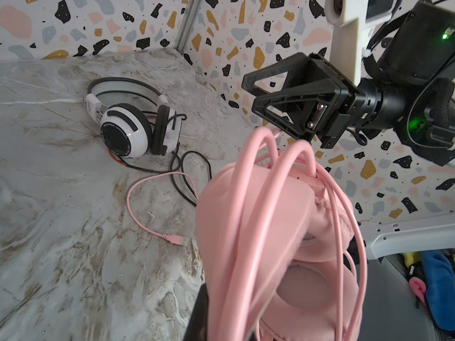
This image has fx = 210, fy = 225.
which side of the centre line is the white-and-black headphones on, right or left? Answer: left
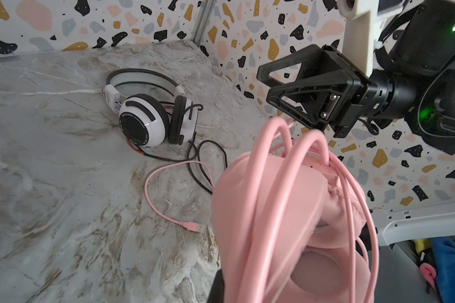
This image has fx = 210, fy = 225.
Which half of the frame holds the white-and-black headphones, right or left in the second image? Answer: left
